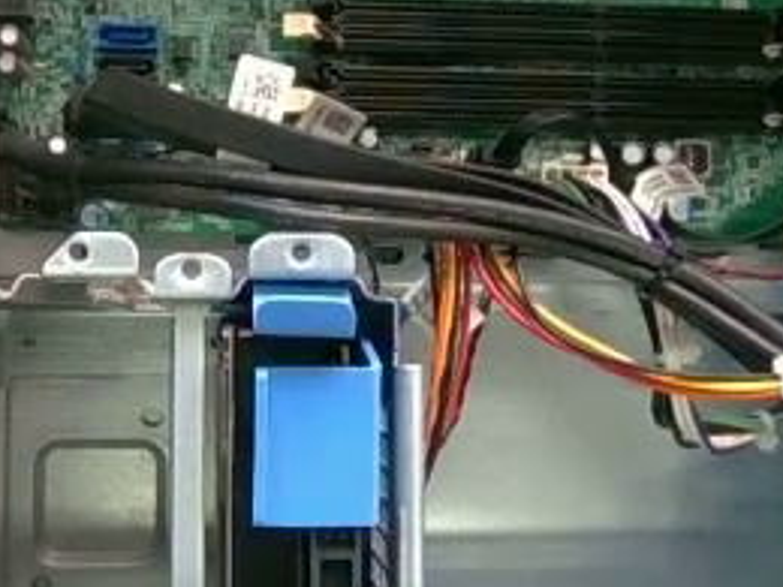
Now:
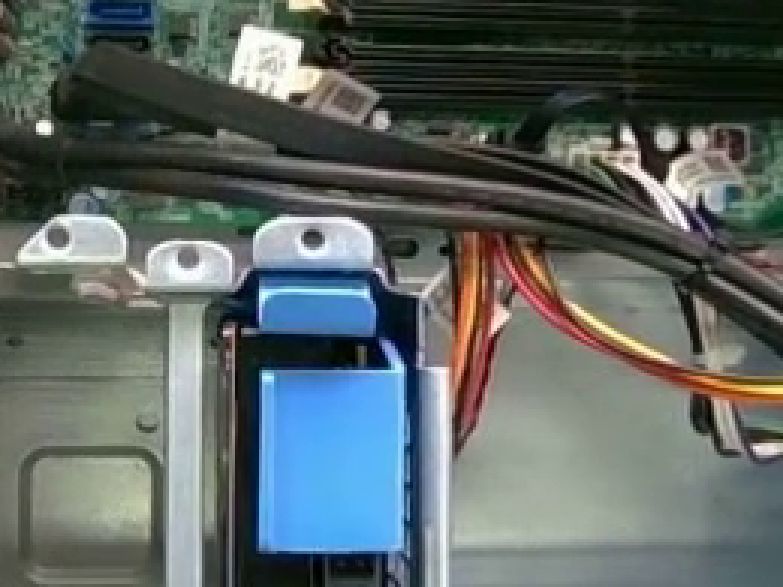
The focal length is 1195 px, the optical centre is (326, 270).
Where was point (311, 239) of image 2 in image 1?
[299, 252]
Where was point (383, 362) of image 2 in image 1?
[363, 360]
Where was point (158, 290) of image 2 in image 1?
[164, 297]
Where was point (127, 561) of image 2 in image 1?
[135, 546]
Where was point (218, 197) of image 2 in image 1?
[218, 210]
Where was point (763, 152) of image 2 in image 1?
[725, 165]
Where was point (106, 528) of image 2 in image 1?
[115, 515]
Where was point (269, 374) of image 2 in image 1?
[263, 372]
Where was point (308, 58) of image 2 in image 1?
[301, 80]
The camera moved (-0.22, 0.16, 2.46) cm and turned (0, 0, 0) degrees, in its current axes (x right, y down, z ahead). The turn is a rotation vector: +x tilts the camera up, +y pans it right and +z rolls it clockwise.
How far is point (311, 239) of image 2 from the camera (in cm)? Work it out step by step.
Match in image 1: (299, 252)
Lens distortion: small
With the camera's turn undone = (299, 252) rotated by (0, 0, 0) degrees = (299, 252)
Shift in y = 252 − 239 = 13 px
Pixels from centre = 252 − 270 = -18 px
Depth = (focal length × move down − pixels from centre × move ahead) / shift = (1195 × 0.16 − (-18) × 2.46) / 13 = (191.2 − (-44.28)) / 13 = 235.48 / 13 = 18.1 cm
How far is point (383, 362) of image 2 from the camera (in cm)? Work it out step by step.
Match in image 1: (363, 360)
Lens distortion: small
With the camera's turn undone = (363, 360) rotated by (0, 0, 0) degrees = (363, 360)
Shift in x = 363 − 383 = -20 px
Pixels from centre = 363 − 326 = 37 px
Depth = (focal length × move right − pixels from centre × move ahead) / shift = (1195 × (-0.22) − 37 × 2.46) / (-20) = (-262.9 − 91.02) / (-20) = -353.92 / (-20) = 17.7 cm
